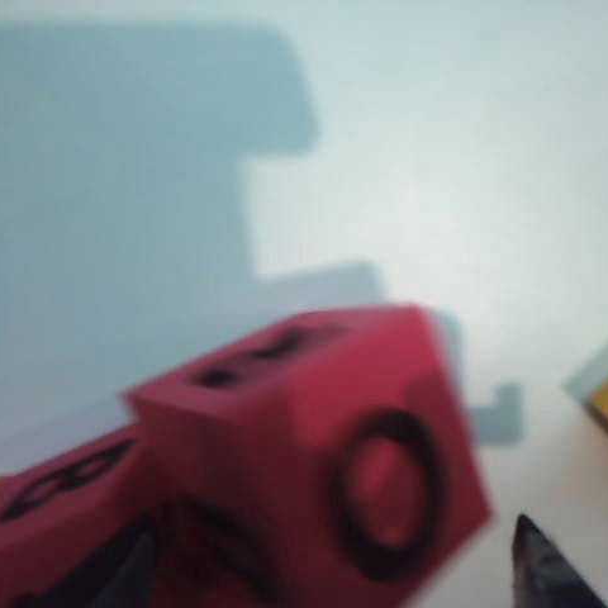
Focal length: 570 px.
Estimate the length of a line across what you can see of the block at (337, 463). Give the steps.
Real size: about 5.3 cm
Opposite edges: (204, 522), (459, 410)
Size in pixels = sqrt((459 - 204)^2 + (522 - 410)^2) = 279 px
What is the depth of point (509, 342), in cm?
16.6
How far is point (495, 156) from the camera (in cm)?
15.5
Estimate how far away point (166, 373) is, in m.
0.153
